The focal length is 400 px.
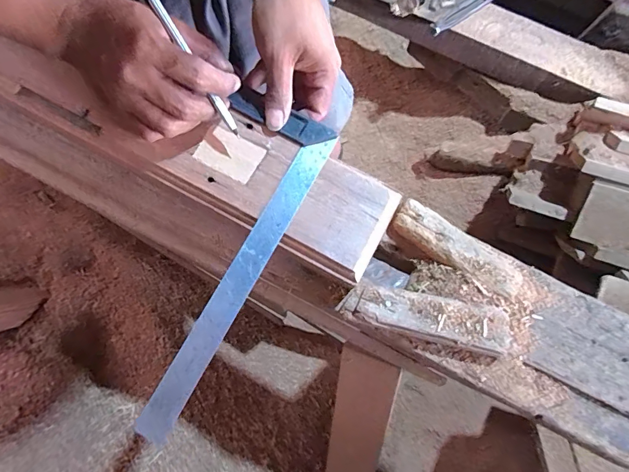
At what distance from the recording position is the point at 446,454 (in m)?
0.83

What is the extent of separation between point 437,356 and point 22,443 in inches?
27.50

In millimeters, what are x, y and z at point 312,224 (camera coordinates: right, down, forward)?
(-2, -10, 357)

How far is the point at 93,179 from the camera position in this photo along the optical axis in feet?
1.37

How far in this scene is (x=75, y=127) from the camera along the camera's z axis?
37.3cm

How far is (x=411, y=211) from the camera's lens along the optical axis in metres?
0.39

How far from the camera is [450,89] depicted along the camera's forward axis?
1.17 meters

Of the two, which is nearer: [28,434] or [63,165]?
[63,165]

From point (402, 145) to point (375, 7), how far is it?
1.223 ft

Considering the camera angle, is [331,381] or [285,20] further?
[331,381]

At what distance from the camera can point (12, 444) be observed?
654 millimetres

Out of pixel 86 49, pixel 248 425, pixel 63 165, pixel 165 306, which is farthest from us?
pixel 165 306

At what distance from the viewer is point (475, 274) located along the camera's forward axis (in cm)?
37.7

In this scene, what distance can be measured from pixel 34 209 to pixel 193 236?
0.74 metres

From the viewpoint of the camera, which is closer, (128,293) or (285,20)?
(285,20)

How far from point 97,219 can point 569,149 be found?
107.0cm

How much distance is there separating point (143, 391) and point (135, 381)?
0.04 m

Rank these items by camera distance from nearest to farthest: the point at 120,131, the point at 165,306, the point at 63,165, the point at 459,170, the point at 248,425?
the point at 120,131 < the point at 63,165 < the point at 248,425 < the point at 165,306 < the point at 459,170

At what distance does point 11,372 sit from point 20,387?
3.7cm

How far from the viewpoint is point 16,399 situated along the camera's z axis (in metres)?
0.72

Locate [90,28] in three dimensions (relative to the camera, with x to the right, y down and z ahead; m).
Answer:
(-0.181, -0.168, 0.323)

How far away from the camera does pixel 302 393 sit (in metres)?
0.88

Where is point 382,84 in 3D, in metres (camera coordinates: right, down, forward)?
(0.220, -0.491, 1.298)
